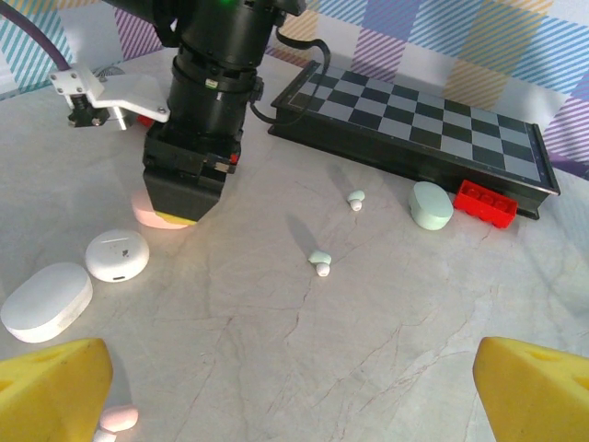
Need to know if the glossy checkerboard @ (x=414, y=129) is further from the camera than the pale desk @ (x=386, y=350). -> yes
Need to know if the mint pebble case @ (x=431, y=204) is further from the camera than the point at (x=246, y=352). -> yes
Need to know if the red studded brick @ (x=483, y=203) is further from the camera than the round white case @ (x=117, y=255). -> yes
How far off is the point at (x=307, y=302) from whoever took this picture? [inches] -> approximately 12.1 in
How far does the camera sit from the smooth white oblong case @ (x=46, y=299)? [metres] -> approximately 0.250 m
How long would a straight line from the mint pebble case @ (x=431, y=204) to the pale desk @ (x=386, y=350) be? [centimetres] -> approximately 17.4 cm
